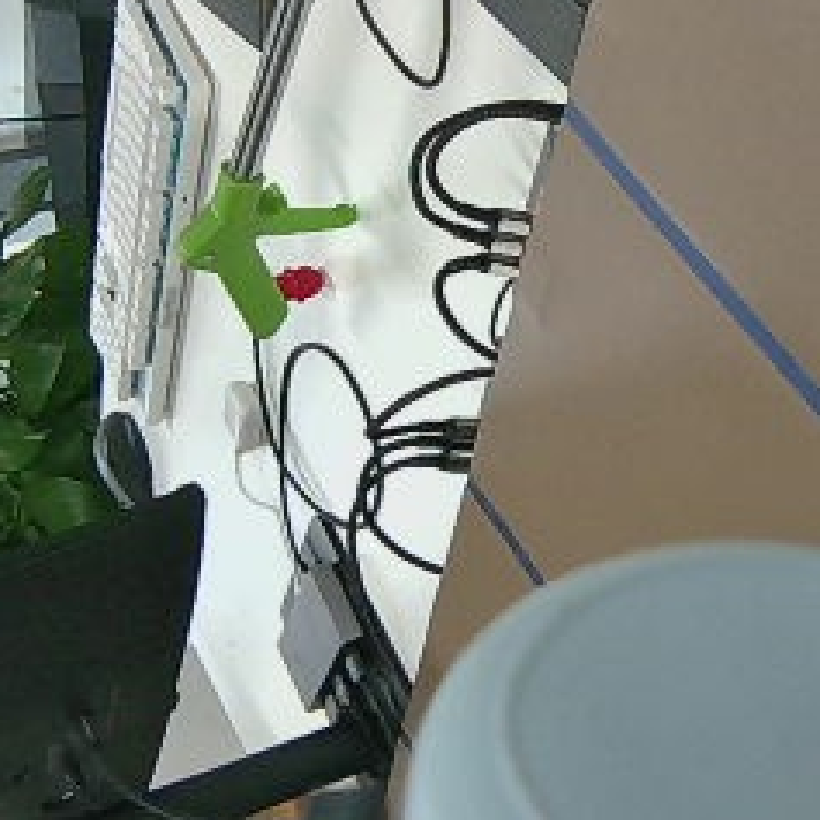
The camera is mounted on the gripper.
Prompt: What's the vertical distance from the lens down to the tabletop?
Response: It's 14.1 in up.

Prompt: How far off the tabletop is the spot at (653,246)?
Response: Its height is 0.0 in.

